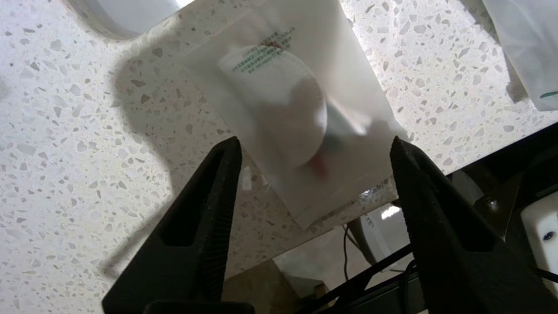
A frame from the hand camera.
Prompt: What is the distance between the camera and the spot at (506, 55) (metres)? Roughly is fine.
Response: About 0.14 metres.

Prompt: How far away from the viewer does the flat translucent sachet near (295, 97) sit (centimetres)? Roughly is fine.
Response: Roughly 14 centimetres from the viewpoint.

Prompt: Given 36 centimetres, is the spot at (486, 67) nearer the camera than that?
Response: Yes.

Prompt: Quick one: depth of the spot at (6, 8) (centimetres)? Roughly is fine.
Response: 13 centimetres or so.

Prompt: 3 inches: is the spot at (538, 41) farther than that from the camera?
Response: Yes.

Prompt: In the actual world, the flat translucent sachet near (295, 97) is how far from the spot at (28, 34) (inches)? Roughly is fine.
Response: Best guess: 4 inches.

